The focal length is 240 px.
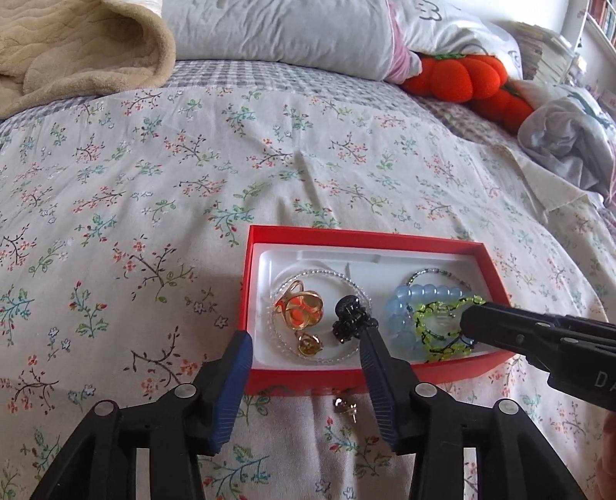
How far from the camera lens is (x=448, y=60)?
1.931ft

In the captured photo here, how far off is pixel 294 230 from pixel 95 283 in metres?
0.17

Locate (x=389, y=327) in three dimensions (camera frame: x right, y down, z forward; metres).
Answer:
(0.049, 0.042, 0.165)

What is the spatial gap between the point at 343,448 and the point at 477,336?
106 millimetres

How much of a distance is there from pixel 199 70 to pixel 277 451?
2.014 ft

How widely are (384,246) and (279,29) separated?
0.60 metres

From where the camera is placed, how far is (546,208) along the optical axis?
0.39m

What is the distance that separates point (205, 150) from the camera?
1.111 feet

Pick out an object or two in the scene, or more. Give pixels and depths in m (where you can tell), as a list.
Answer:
- beige blanket [77, 49]
- red box [346, 234]: 0.186 m
- small earring [344, 405]: 0.168 m
- orange pumpkin plush [462, 76]: 0.569 m
- clear bead bracelet [320, 275]

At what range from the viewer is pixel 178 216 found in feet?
0.79

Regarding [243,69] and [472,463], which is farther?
[243,69]

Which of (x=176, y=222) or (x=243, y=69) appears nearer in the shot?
(x=176, y=222)

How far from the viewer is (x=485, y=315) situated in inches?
5.04

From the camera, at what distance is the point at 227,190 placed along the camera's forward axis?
280 mm

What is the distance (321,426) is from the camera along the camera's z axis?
0.518 feet

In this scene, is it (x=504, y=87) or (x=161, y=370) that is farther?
(x=504, y=87)

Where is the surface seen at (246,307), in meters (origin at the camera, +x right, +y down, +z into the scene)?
(-0.033, 0.025, 0.145)

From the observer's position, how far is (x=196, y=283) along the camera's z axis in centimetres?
19.9
